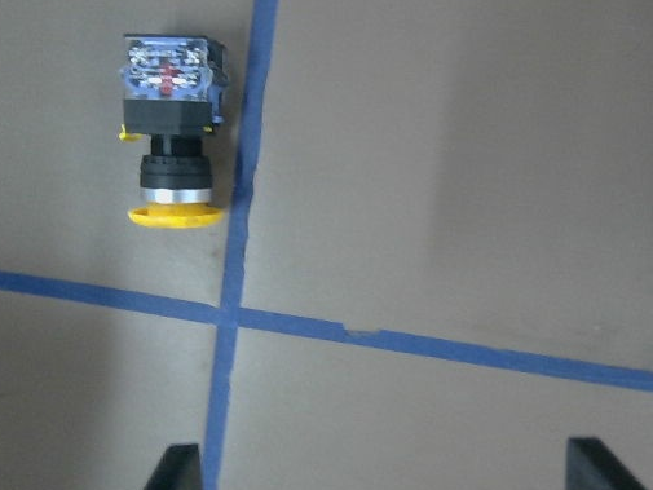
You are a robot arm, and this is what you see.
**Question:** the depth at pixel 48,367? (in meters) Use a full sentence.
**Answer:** The depth of pixel 48,367 is 0.300 meters.

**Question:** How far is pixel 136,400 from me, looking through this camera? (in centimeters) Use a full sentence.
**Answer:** The depth of pixel 136,400 is 30.0 centimeters.

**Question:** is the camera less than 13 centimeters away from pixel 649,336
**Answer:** Nope

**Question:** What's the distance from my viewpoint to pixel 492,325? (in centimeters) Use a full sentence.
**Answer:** The z-distance from the camera to pixel 492,325 is 27.3 centimeters.

